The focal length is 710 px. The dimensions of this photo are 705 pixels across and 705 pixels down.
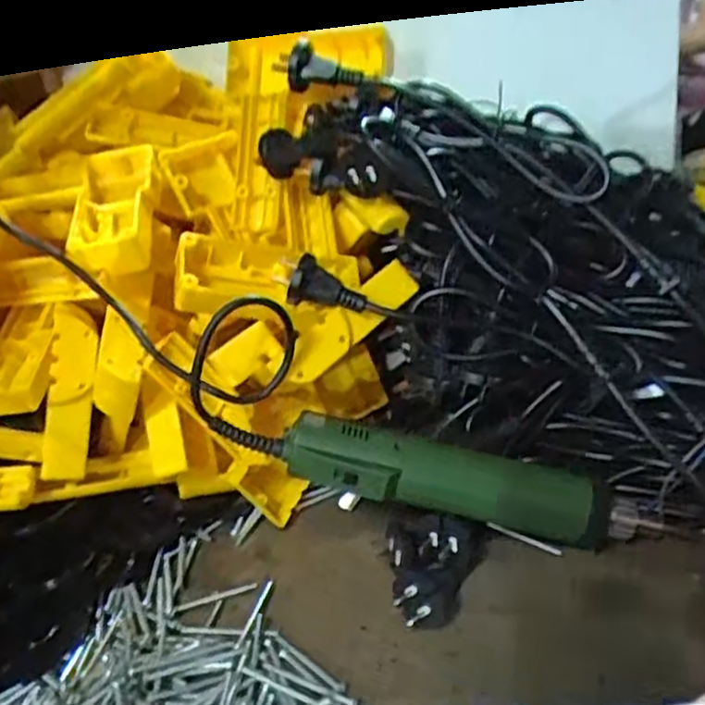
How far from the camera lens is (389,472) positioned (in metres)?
0.393

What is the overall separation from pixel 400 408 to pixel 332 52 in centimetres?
25.7

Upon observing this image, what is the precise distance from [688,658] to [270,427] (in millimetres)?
277

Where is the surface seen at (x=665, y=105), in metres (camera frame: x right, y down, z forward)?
(0.226, -0.178, 0.513)

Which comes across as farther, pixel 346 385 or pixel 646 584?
pixel 346 385

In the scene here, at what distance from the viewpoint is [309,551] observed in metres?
0.455

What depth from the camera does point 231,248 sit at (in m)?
0.446

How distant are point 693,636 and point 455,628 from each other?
12.3 centimetres

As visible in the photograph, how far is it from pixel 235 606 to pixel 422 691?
127 millimetres

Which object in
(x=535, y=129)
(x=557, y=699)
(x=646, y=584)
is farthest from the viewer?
(x=535, y=129)

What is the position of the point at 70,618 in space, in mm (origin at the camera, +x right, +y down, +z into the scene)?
(-171, 162, 432)

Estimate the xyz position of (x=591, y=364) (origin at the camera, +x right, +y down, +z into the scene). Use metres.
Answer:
(0.138, 0.007, 0.410)

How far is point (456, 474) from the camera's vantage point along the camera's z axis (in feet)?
1.323

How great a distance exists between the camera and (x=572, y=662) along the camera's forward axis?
0.364m

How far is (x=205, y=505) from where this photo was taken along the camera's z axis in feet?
1.622

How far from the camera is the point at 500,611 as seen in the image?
403 mm

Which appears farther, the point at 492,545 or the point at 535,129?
the point at 535,129

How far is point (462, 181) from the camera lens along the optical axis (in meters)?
0.456

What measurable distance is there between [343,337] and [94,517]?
21.0cm

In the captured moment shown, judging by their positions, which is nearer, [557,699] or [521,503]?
[557,699]

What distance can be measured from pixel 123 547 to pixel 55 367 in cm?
12.5

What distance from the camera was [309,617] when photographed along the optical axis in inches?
16.23

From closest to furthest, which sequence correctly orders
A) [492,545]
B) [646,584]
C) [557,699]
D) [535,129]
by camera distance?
[557,699] < [646,584] < [492,545] < [535,129]
